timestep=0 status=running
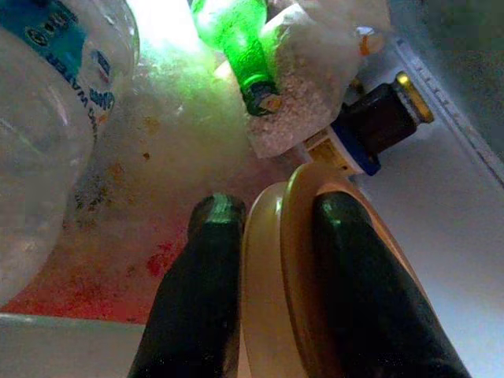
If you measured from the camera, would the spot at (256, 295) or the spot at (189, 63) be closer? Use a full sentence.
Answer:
Looking at the spot at (256, 295) and the spot at (189, 63), the camera sits closer to the spot at (256, 295).
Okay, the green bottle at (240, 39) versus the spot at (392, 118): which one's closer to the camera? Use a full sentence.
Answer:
In the depth comparison of the green bottle at (240, 39) and the spot at (392, 118), the closer one is the green bottle at (240, 39).
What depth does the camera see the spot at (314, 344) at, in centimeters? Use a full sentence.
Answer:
In this image, the depth of the spot at (314, 344) is roughly 6.4 cm.
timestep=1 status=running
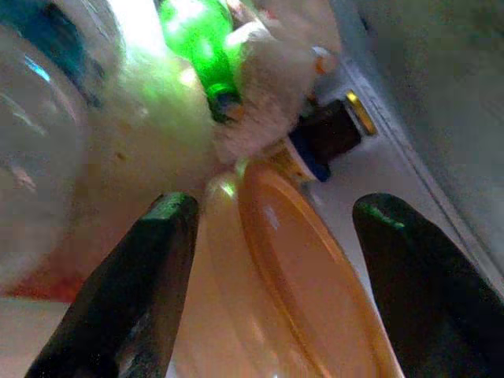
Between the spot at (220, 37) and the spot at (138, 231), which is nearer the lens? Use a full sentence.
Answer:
Of the spot at (138, 231) and the spot at (220, 37), the camera is closer to the spot at (138, 231).
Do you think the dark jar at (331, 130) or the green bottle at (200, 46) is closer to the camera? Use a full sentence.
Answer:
In the depth comparison of the dark jar at (331, 130) and the green bottle at (200, 46), the closer one is the green bottle.
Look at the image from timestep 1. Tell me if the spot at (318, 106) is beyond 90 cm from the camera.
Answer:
No
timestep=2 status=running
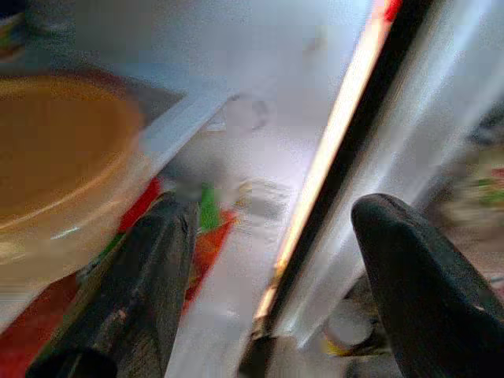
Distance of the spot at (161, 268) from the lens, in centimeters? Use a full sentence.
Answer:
Looking through the camera, the spot at (161, 268) is about 6.6 cm away.
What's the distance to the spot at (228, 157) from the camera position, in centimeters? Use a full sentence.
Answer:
Measured from the camera, the spot at (228, 157) is 39.2 cm away.
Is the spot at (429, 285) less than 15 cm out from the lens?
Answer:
Yes
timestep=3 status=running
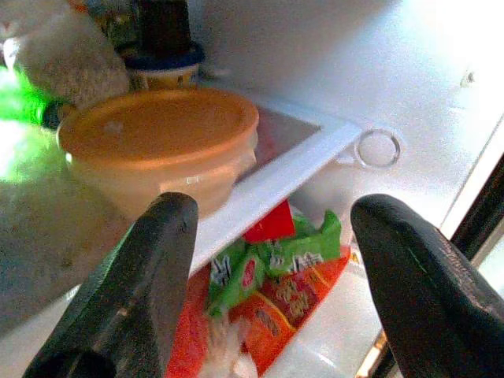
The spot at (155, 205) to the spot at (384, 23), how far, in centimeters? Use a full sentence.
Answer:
The spot at (384, 23) lies at a distance from the spot at (155, 205) of about 29.8 cm.
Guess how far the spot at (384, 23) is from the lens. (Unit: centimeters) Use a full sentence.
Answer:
The distance from the camera to the spot at (384, 23) comes out to 29.6 cm.
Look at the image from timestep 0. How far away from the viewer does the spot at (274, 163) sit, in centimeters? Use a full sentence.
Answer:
The estimated depth of the spot at (274, 163) from the camera is 28.2 cm.
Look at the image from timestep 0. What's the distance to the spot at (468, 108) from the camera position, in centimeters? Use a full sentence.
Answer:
The range from the camera to the spot at (468, 108) is 34.5 cm.
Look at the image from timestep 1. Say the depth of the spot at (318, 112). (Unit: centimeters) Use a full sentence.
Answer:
Relative to the camera, the spot at (318, 112) sits at a depth of 39.0 cm.
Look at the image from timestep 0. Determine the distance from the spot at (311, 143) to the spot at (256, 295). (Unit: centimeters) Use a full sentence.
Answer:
Going straight from the spot at (311, 143) to the spot at (256, 295) covers 28.8 cm.
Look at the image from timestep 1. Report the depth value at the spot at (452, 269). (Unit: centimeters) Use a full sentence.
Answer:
Along the camera's viewing axis, the spot at (452, 269) is 6.3 cm out.
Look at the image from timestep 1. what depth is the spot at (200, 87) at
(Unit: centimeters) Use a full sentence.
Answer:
The range from the camera to the spot at (200, 87) is 27.1 cm.
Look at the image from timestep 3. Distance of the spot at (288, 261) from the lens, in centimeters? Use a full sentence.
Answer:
The camera depth at the spot at (288, 261) is 37.4 cm.
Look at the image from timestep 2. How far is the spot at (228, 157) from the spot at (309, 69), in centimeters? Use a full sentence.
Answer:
In the real scene, the spot at (228, 157) and the spot at (309, 69) are separated by 14.0 cm, point to point.
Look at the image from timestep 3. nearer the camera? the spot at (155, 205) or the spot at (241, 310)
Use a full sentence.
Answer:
Of the spot at (241, 310) and the spot at (155, 205), the one nearer the lens is the spot at (155, 205).
